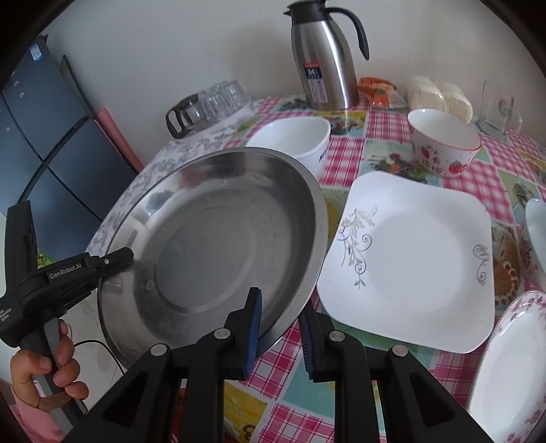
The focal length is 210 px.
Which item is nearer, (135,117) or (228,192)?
(228,192)

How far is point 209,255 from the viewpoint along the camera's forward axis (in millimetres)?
183

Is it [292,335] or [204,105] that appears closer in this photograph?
[292,335]

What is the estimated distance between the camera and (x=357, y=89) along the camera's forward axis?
1.180ft

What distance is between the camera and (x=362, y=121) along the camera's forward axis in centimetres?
32.7

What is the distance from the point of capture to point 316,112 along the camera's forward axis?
0.394 m

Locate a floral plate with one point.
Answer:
(512, 368)

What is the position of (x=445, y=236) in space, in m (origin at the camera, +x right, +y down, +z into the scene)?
(0.173, -0.004, 0.164)

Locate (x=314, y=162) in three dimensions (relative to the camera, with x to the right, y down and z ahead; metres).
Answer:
(0.043, -0.090, 0.227)

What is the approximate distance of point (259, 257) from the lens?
6.64 inches

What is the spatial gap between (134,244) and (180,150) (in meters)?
0.413

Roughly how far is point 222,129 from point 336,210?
425 mm

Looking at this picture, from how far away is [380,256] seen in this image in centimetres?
18.0

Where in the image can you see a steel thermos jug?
[324, 58]

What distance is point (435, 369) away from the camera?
0.111m

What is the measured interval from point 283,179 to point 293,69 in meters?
0.518

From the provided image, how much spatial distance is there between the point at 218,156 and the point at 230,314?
0.181 metres

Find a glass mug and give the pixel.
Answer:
(498, 109)

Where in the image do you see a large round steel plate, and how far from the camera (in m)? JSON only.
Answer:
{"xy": [218, 239], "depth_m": 0.190}

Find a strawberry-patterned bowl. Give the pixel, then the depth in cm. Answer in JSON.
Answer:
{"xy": [443, 147], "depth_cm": 16.4}

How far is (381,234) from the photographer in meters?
0.192

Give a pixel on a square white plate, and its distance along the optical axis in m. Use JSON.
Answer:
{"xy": [409, 262], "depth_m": 0.166}

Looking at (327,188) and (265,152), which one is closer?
(265,152)
